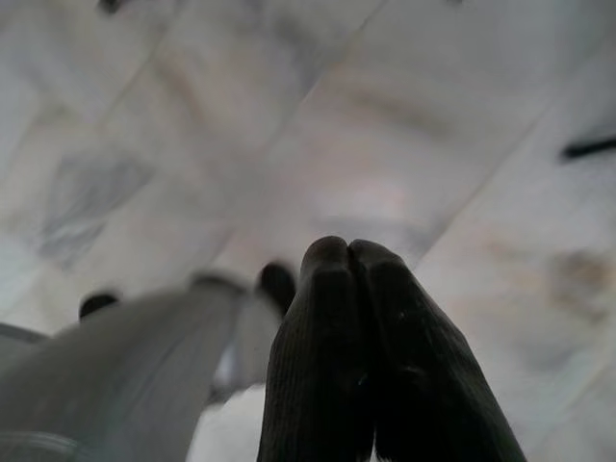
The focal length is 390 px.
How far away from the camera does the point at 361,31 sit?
0.655 metres

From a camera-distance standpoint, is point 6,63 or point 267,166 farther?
point 6,63

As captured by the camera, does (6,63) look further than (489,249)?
Yes

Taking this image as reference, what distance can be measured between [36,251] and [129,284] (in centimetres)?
18.4

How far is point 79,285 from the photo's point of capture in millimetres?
672

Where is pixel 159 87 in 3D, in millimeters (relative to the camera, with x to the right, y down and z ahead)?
(-266, -251, 679)

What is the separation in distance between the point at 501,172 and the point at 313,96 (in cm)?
33.9

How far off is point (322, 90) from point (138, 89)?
330 mm

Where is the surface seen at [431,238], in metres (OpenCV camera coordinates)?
(0.202, 0.015, 0.643)

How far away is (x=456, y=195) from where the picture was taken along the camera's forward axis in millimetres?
643

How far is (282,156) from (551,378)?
1.887ft

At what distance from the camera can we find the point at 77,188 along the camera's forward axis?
2.235 ft

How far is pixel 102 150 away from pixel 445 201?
0.601m

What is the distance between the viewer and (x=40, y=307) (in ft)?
2.219

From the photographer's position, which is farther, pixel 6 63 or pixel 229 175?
pixel 6 63

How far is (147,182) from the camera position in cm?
67.0

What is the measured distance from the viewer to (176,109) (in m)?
0.672

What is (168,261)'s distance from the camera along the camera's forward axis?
661 millimetres

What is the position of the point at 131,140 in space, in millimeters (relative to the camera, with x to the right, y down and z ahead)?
(-314, -157, 677)

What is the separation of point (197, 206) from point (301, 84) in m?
0.273

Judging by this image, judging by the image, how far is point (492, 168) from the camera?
64.3 centimetres
